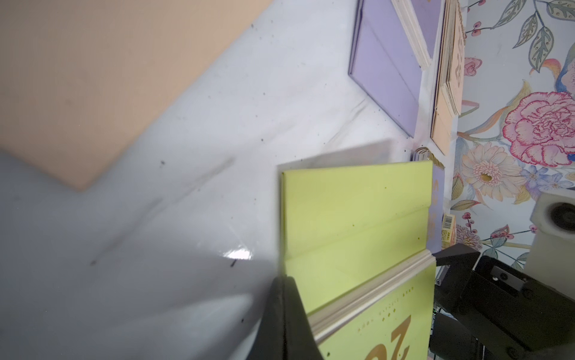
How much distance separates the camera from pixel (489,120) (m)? 0.522 metres
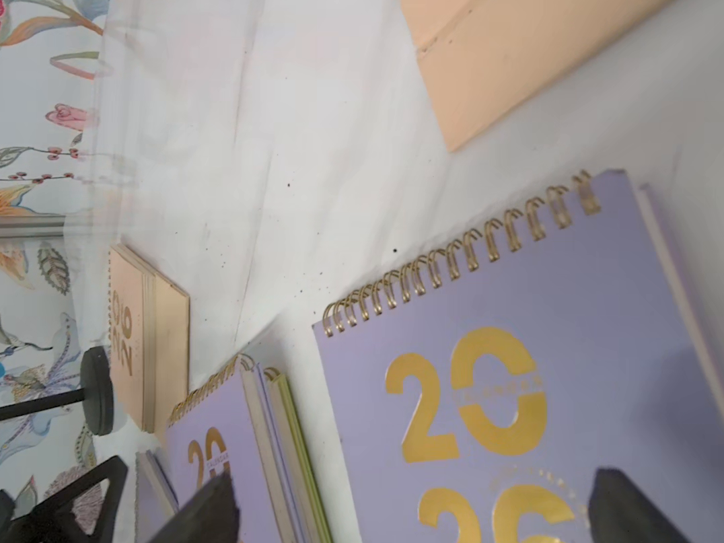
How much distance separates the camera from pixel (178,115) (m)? 0.375 metres
